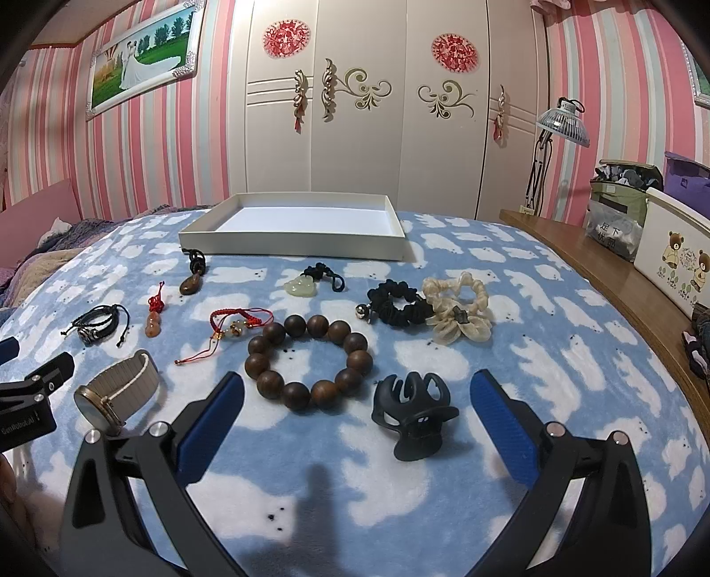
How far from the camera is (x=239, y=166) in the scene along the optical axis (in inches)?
43.81

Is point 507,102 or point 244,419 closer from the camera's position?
point 244,419

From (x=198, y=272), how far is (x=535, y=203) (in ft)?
4.29

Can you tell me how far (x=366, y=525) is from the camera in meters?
0.10

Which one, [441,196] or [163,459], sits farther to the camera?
[441,196]

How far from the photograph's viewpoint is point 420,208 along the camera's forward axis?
124.2 centimetres

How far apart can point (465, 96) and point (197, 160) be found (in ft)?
5.85

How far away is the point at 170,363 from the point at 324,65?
1.25m

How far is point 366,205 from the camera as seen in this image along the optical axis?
0.55 meters

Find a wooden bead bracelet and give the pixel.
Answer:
(309, 360)

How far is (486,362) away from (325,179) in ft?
3.76

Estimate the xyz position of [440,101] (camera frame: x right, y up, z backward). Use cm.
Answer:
(38.5, 85.8, -96.8)

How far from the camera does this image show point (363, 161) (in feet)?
3.70

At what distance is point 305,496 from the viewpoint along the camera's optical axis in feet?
0.38

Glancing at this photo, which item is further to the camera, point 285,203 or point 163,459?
point 285,203

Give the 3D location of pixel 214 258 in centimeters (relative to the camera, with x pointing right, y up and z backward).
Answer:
(-19.9, 4.7, -34.8)

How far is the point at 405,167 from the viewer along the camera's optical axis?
1146 millimetres

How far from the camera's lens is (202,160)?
1588 mm
